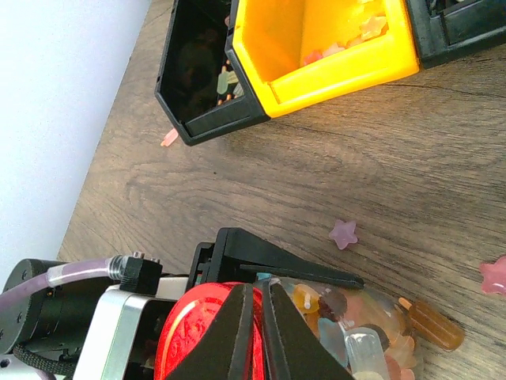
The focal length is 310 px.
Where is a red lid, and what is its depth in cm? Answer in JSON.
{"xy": [190, 317], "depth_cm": 11.5}
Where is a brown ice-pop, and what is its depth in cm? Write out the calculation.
Location: (435, 328)
Opposite edges: (420, 334), (437, 311)
Size in pixels = √((437 − 420)² + (334 − 311)²) = 29 px
True size ≈ 1.7 cm
Depth = focal length × true size / size in pixels = 310 × 1.7 / 29 = 18.2 cm
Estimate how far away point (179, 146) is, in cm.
41.5
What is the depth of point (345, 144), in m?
0.24
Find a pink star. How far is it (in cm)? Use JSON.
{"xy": [494, 272], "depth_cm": 16.0}
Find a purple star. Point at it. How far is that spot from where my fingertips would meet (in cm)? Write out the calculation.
Where the fingertips would meet: at (256, 301), depth ≈ 9.5 cm
Purple star: at (343, 235), depth ≈ 22.1 cm
Ahead = object depth − fingertip depth = 22.1 − 9.5 = 12.6 cm
Right of the fingertips ≈ 6.4 cm
Down from the fingertips ≈ -0.2 cm
Distance = √(ahead² + right² + down²) = √(12.6² + 6.4² + (-0.2)²) = 14.1 cm
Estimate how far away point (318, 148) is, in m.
0.26
